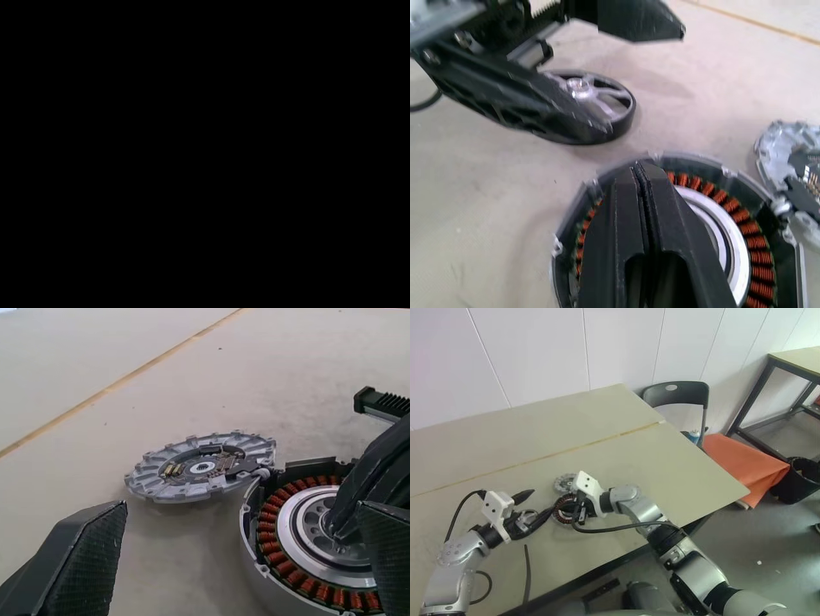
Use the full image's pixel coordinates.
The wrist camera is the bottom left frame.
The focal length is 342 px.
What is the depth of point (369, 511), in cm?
9.3
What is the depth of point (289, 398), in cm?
30.0
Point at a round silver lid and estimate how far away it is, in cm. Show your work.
Pixel: (199, 460)
Edges: (126, 486), (276, 448)
Size in the image = sqrt((276 - 126)^2 + (486 - 448)^2) = 155 px
True size ≈ 9.3 cm
Distance from the camera = focal length * true size / size in the image = 342 * 9.3 / 155 = 20.5 cm
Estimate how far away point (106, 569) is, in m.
0.083
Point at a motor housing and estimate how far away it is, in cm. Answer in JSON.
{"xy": [316, 572], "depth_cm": 13.4}
